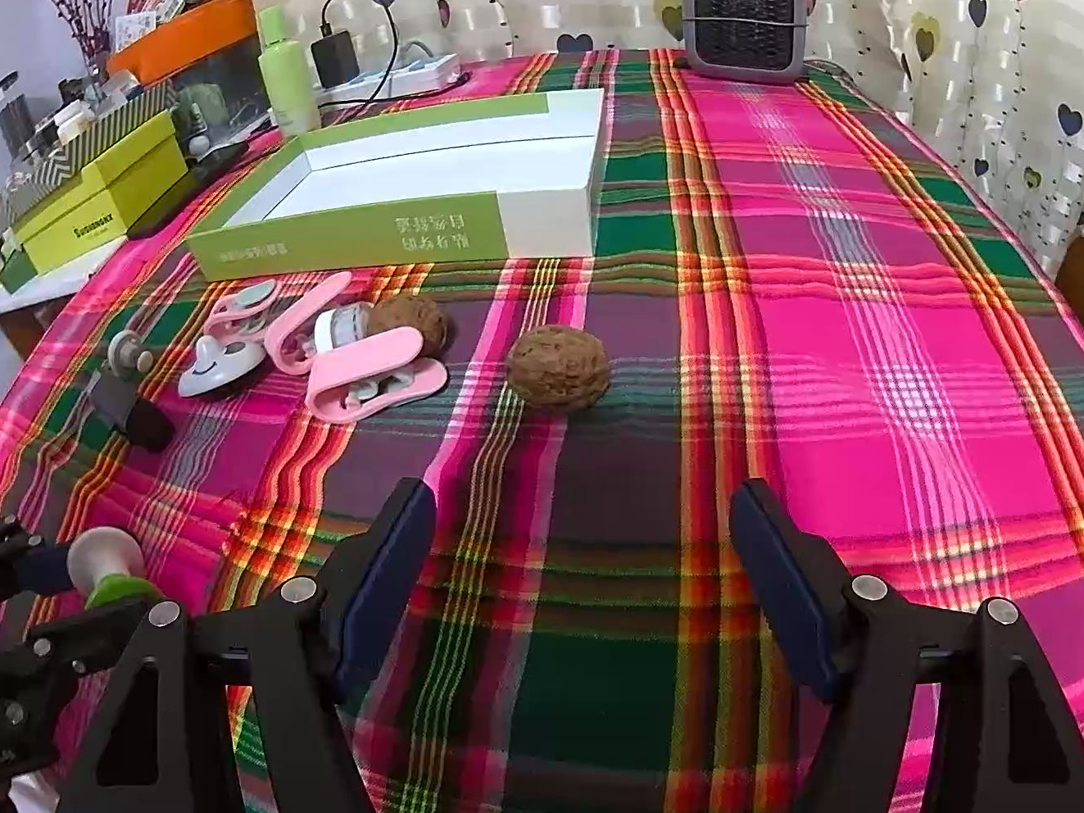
Input: I'm about to grab the walnut near (x=558, y=370). How wide is it? In centimetres, please.
Output: 3
Input: From this vantage point, how far off is the plaid worktop near (x=869, y=316)? In centimetres, please.
Output: 18
Input: What is the Euclidean distance between the walnut near (x=558, y=370) and the plaid worktop near (x=869, y=316)? In centimetres, please.
Output: 13
Input: What is the depth value of the walnut near (x=558, y=370)? In centimetres, please.
Output: 15
